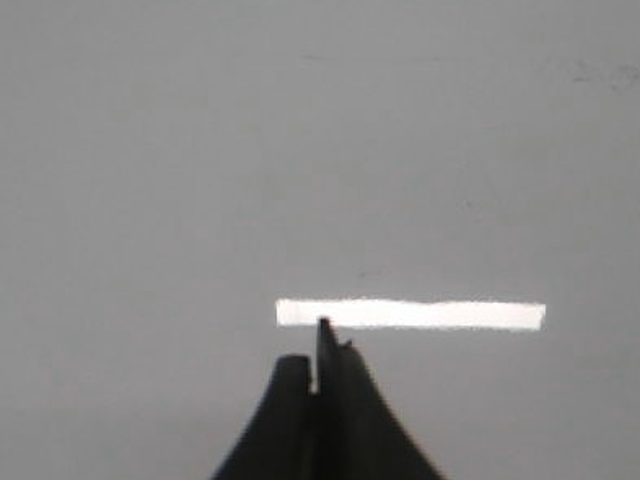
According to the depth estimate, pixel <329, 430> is 0.09 m from the camera.
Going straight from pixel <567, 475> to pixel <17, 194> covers 0.26 m.
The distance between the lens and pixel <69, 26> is 0.37 m.
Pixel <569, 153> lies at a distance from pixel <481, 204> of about 0.04 m.
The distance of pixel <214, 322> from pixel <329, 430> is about 0.26 m.
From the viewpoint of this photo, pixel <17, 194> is 0.36 m away.
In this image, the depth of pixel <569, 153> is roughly 0.35 m.
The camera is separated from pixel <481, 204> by 0.35 m.
